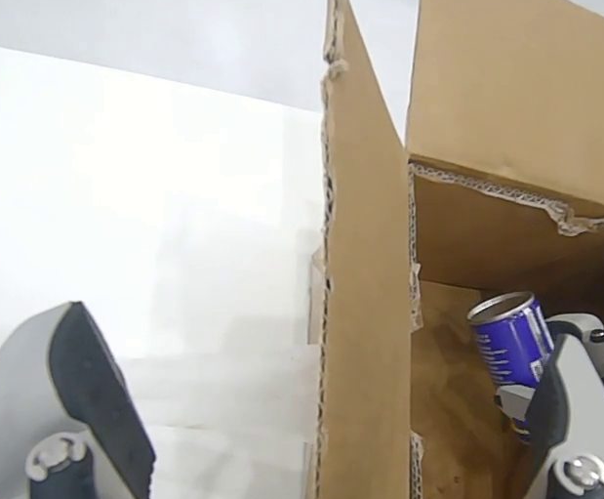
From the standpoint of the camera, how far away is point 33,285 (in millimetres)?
327

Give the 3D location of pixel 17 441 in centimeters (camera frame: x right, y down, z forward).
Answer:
(-5.2, 3.5, 8.1)

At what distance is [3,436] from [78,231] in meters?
0.293

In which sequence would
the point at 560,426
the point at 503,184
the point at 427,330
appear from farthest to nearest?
1. the point at 427,330
2. the point at 503,184
3. the point at 560,426

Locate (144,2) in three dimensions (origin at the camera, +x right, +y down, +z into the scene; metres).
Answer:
(-0.376, -0.589, 1.204)

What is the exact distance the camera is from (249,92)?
3.943ft

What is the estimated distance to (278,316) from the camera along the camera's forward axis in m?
0.370

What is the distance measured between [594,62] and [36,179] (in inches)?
15.45

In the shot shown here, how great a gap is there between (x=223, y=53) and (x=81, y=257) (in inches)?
39.51

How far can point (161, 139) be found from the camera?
0.395 metres

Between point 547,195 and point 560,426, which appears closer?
point 560,426

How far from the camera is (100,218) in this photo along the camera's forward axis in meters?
0.358

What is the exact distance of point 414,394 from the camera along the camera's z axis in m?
0.370

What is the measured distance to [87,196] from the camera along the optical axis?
1.184 feet

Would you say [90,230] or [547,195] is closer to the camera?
[547,195]

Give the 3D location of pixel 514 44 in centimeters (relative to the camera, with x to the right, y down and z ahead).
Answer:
(12.6, -12.1, 28.6)

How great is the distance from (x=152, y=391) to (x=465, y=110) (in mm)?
271

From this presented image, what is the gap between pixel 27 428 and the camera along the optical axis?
82 millimetres

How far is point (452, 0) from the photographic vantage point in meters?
0.276

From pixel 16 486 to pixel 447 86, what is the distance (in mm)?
264

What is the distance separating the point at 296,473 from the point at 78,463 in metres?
0.285

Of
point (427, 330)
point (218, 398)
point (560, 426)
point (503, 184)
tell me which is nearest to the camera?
point (560, 426)
